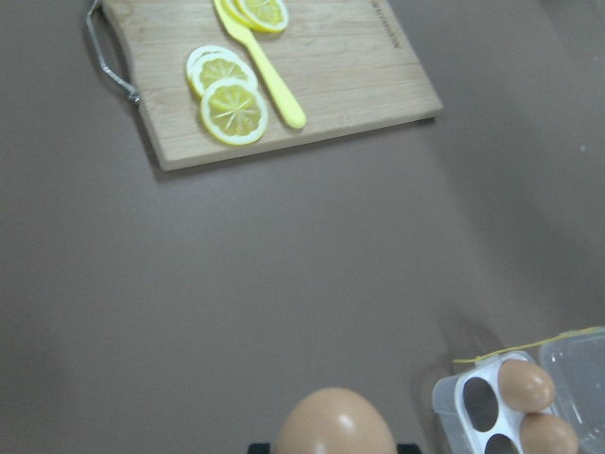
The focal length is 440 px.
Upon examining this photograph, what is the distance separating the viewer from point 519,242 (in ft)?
1.66

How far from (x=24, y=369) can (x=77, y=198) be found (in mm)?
120

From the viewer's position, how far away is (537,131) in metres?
0.61

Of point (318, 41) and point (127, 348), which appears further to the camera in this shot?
point (318, 41)

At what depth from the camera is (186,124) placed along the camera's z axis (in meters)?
0.36

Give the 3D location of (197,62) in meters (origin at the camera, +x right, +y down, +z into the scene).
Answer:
(-0.091, -0.143, 0.377)

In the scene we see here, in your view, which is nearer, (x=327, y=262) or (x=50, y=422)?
(x=50, y=422)

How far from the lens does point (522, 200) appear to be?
1.761ft

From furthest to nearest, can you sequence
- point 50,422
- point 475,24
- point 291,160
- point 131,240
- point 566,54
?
point 566,54
point 475,24
point 291,160
point 131,240
point 50,422

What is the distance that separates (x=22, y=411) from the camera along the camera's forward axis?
0.851 feet

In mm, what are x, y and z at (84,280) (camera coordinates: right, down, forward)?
(-149, 35, 301)

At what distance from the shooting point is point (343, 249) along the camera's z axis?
399mm

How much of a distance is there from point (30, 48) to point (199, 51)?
13.2 cm

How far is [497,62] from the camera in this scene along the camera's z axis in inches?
24.78

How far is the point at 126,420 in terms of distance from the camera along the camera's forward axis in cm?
28.0

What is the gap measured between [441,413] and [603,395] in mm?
142

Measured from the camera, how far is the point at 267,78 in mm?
405

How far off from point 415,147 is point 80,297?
0.36 m

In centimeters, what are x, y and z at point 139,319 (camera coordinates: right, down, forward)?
(-11.4, 6.2, 30.6)

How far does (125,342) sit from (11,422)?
75 mm

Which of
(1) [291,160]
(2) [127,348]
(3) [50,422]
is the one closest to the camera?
(3) [50,422]

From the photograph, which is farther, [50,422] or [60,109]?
[60,109]

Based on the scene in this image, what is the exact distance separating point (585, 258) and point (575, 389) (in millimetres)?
221
